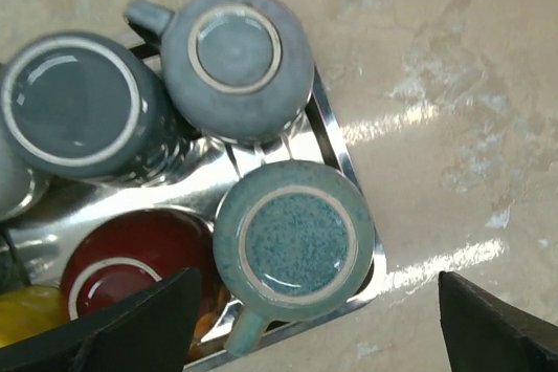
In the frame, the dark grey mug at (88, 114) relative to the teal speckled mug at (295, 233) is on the left.
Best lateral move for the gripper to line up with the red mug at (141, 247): left.
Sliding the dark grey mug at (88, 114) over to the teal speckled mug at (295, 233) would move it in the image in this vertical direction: down.
